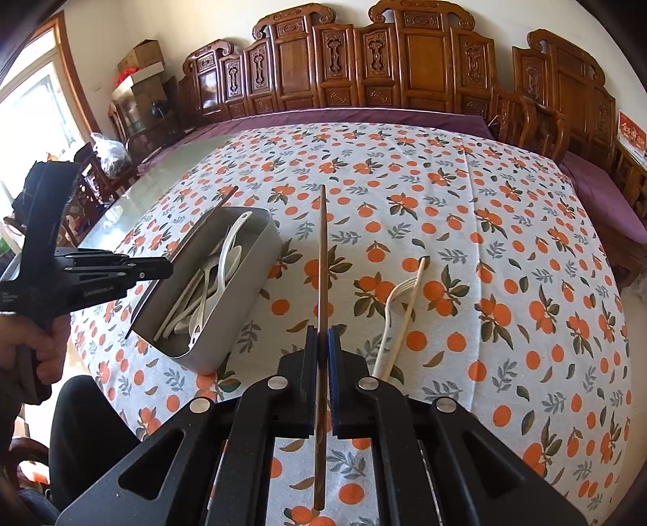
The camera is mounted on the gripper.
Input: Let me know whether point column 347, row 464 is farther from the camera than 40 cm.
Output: No
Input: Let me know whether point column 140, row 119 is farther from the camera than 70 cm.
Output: Yes
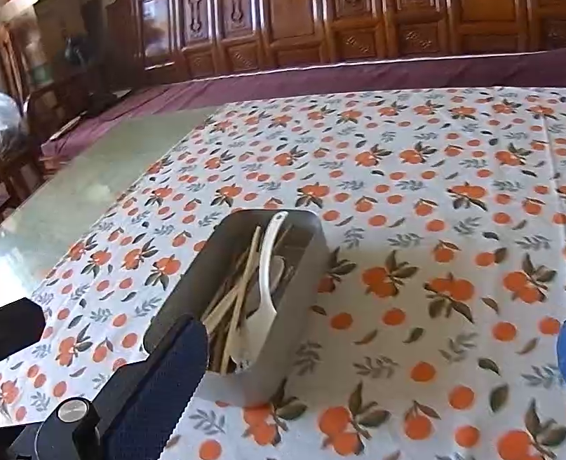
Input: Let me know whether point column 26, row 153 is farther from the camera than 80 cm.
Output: Yes
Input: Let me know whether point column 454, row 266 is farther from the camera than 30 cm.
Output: Yes
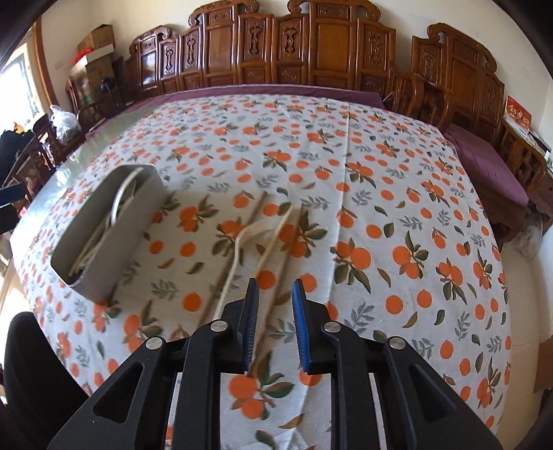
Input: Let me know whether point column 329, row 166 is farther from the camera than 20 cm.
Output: Yes
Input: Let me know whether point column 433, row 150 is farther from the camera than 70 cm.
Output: No
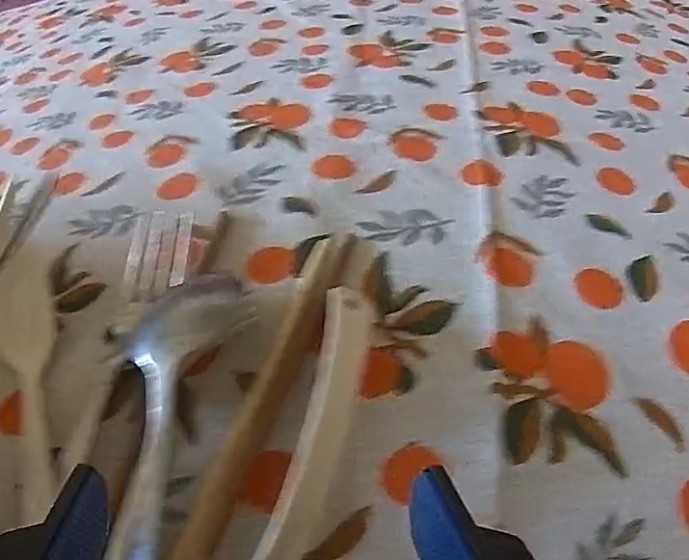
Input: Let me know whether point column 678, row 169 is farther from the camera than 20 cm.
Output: Yes
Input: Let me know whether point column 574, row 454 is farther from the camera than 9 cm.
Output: Yes
